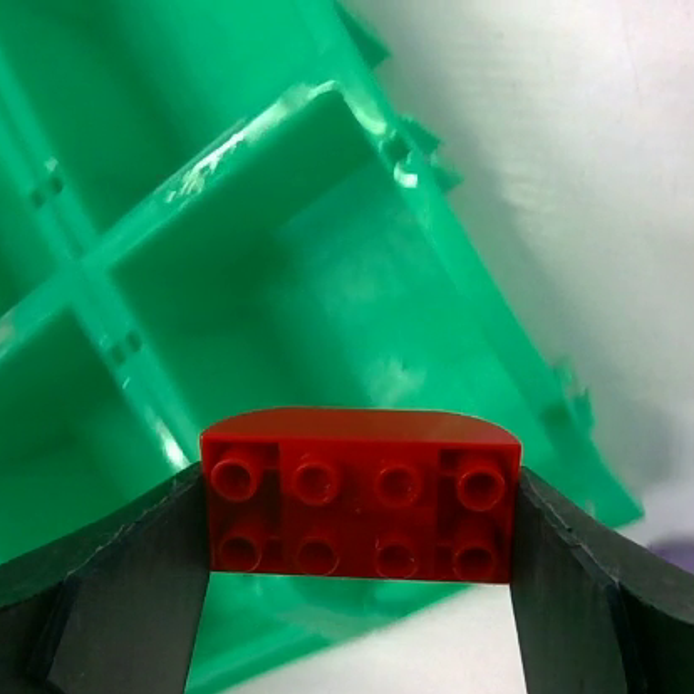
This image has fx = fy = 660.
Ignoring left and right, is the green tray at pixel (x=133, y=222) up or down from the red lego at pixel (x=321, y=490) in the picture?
up
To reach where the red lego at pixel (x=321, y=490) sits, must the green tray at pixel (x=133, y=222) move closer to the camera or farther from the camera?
closer
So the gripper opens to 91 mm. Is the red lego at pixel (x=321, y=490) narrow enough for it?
Yes.
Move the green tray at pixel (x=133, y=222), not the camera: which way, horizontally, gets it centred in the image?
right
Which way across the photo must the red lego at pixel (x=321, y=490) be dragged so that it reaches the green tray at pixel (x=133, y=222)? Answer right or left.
left
